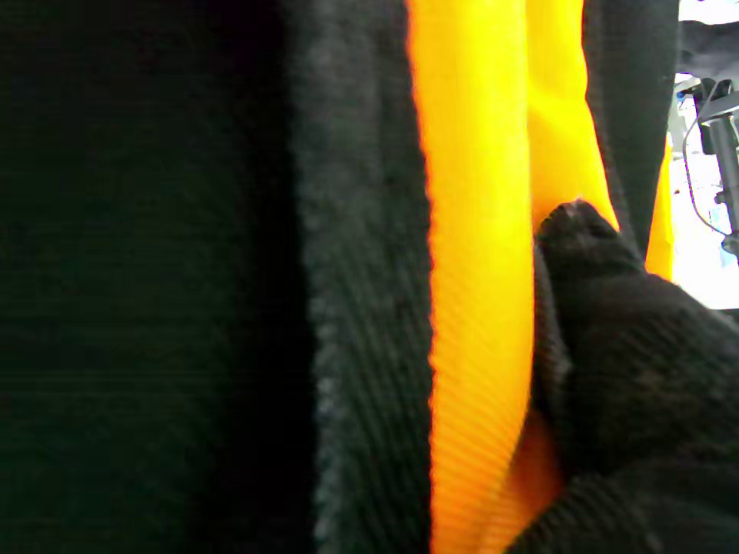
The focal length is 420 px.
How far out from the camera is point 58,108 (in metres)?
0.076

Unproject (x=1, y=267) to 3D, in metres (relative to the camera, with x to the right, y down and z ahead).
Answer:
(-0.061, -0.002, 0.073)

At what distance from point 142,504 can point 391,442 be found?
0.042 m

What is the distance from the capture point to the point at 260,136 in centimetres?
7.6

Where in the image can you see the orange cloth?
[478,307]

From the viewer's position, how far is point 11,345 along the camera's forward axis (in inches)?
2.82

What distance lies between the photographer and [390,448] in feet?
0.234

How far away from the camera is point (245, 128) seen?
7.6cm

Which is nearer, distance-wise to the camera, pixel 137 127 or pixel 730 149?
pixel 137 127

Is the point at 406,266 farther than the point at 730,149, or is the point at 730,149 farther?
the point at 730,149

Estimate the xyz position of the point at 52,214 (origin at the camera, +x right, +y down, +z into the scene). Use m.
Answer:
(-0.053, -0.011, 0.074)

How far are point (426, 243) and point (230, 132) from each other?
4.0 cm

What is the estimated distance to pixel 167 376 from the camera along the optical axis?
7.3cm

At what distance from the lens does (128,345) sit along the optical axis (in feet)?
0.240

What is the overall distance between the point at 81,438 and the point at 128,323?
20 mm

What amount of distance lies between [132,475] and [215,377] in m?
0.020

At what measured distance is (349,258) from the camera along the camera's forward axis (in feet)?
0.238
